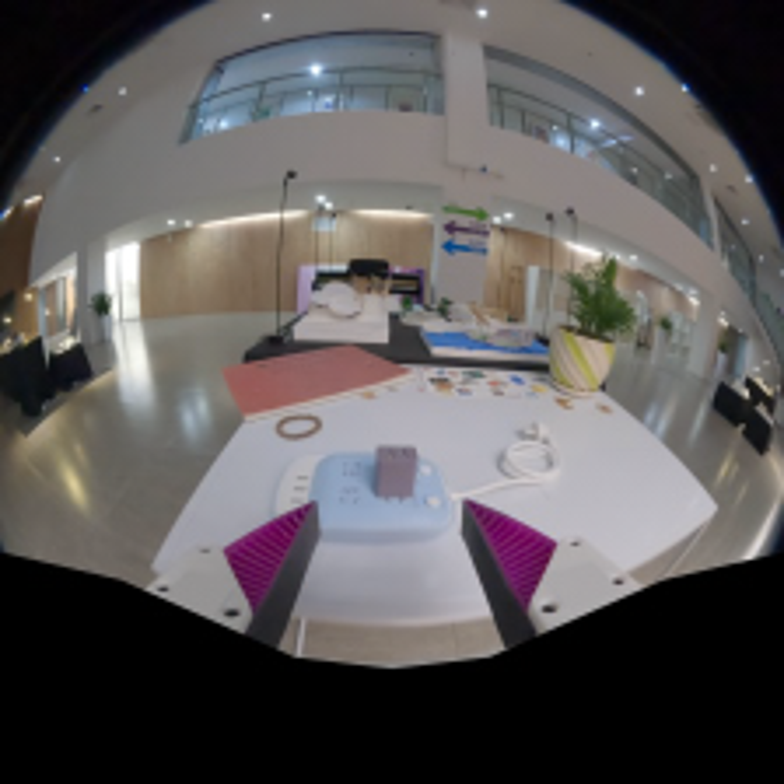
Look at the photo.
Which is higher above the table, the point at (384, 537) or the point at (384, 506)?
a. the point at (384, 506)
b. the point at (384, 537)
a.
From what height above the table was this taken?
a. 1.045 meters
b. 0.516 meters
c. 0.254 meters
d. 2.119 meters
c.
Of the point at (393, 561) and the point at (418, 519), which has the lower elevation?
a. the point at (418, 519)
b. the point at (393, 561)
b.
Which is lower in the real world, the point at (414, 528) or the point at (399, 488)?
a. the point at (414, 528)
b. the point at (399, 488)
a.
